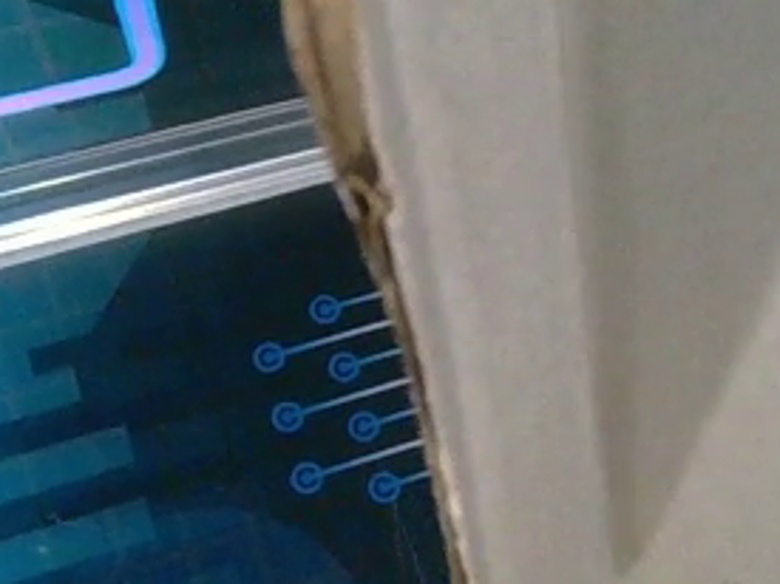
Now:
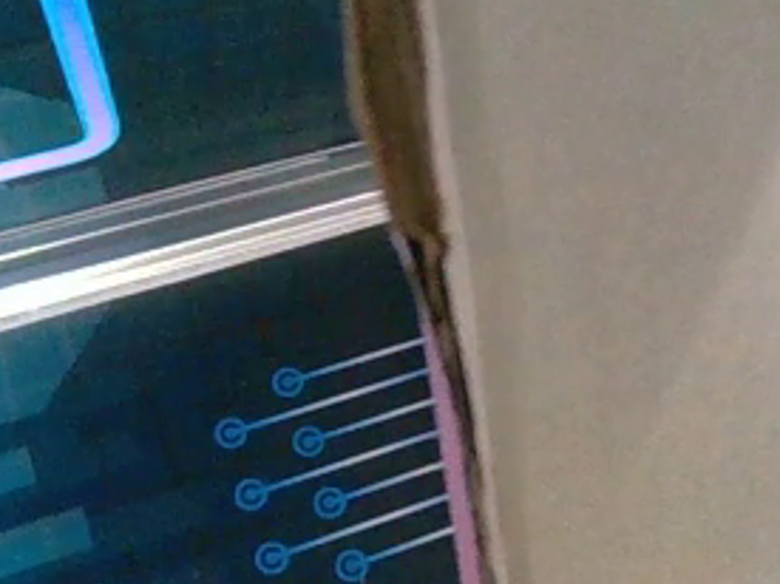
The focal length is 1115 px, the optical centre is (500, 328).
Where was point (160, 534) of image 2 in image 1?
[200, 452]
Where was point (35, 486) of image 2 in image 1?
[80, 403]
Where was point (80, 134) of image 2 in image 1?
[127, 59]
